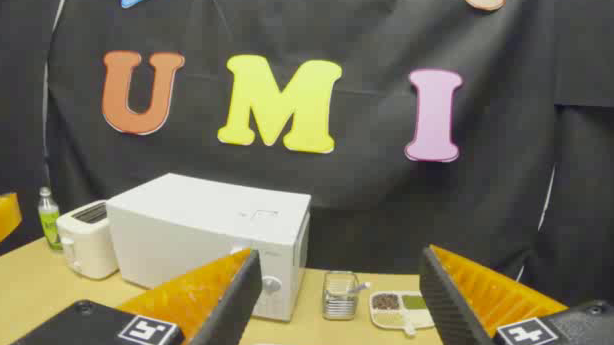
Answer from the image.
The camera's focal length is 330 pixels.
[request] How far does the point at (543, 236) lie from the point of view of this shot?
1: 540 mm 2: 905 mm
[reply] 2
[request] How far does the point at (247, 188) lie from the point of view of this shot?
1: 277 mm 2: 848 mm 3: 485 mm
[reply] 2
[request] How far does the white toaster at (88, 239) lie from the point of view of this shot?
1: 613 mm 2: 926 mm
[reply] 1
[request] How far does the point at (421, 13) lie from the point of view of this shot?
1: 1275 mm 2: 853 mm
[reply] 2
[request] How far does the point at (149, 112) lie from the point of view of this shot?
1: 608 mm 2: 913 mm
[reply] 2
